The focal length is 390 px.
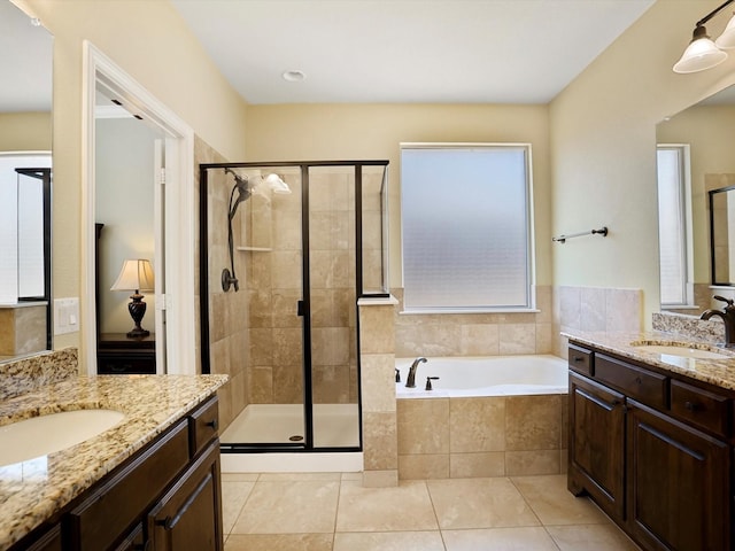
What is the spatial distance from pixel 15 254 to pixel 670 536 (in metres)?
2.42

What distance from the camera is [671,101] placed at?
2.18 meters

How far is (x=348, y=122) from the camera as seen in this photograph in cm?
347

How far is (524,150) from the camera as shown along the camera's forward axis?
3.56 m

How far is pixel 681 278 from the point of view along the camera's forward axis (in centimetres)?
210

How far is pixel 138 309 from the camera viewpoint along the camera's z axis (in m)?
2.91

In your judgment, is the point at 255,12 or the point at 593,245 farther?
the point at 593,245

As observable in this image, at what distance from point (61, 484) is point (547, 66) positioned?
3449mm

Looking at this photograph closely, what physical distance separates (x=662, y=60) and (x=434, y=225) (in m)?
1.84

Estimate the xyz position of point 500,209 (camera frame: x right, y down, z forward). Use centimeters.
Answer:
(120, -60, 356)

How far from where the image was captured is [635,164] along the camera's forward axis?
2.46 metres

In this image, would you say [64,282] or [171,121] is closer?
[64,282]

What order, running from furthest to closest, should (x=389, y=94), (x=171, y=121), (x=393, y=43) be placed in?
1. (x=389, y=94)
2. (x=393, y=43)
3. (x=171, y=121)

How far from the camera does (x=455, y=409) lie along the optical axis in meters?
2.39

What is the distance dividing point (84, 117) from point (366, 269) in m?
1.66

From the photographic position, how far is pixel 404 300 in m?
3.50

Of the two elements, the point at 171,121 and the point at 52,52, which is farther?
the point at 171,121

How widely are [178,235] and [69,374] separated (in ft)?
3.90

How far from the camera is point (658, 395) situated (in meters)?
1.50

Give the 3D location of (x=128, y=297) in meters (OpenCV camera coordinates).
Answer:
(-1.92, 0.18, 3.15)

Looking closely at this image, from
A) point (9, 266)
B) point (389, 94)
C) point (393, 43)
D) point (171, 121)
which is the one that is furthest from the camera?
point (389, 94)

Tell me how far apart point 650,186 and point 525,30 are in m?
1.23

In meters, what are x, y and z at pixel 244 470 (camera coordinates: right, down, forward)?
(-0.79, 1.25, 2.53)
